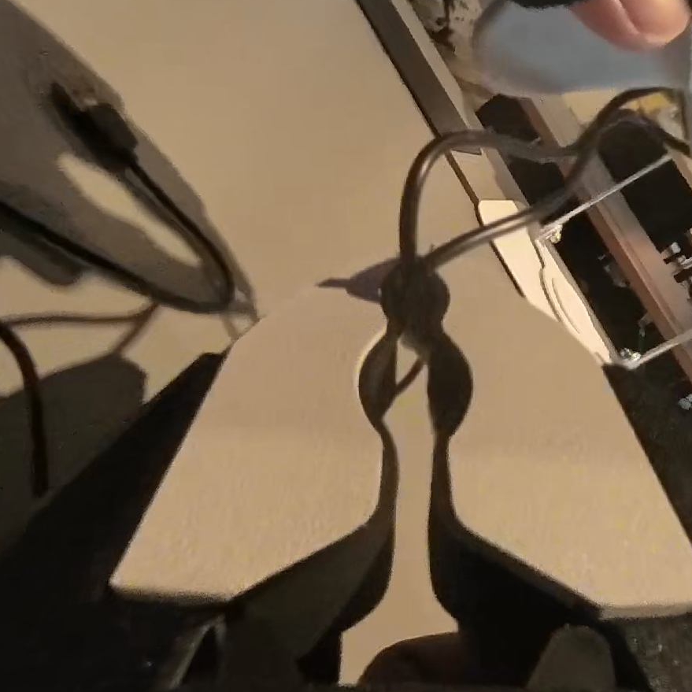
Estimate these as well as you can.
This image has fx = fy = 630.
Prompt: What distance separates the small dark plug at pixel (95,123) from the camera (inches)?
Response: 8.5 in

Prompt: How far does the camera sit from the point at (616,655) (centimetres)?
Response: 5.9 cm

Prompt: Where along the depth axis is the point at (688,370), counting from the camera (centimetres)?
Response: 156.6 cm

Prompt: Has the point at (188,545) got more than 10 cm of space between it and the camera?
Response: no

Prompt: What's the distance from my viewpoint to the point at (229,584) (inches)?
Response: 2.6 in

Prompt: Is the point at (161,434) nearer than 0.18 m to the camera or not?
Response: yes

